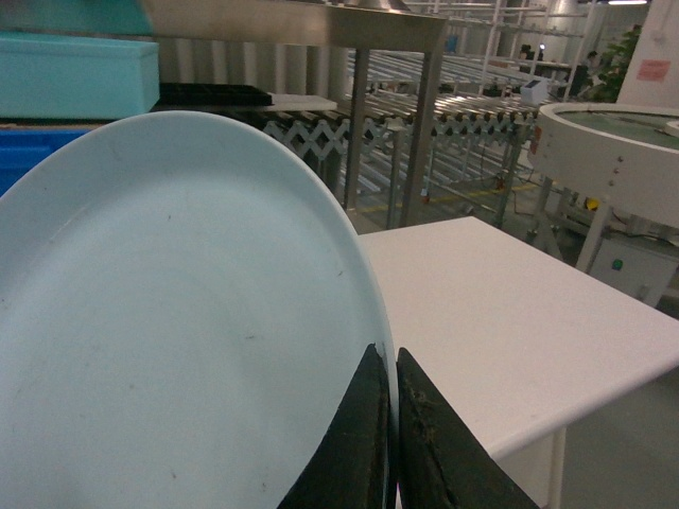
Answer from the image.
> the depth at the spot at [470, 416]?
45.2 centimetres
> From this vantage point, how far off is the spot at [427, 136]?
125.4 centimetres
> Estimate the extra distance from the camera to the spot at [326, 145] compared with the spot at [471, 442].
177.3 centimetres
> Is it the case that the spot at [640, 238] lies farther from the camera than the spot at [208, 234]? Reply YES or NO.
YES
> How far is the spot at [186, 251] from me, looking through this camera?
14.0 centimetres
